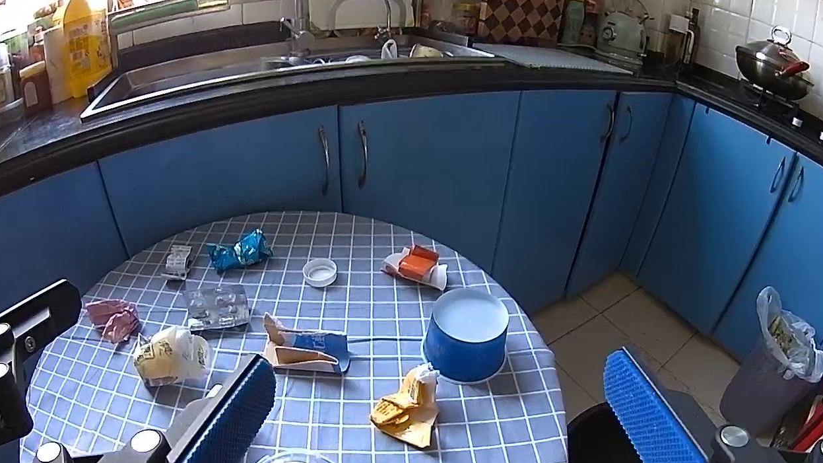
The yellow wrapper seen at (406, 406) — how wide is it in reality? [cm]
5
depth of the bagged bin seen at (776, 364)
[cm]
74
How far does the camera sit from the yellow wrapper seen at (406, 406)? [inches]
12
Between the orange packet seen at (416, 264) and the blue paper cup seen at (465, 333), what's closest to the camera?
blue paper cup
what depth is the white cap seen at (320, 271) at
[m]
0.46
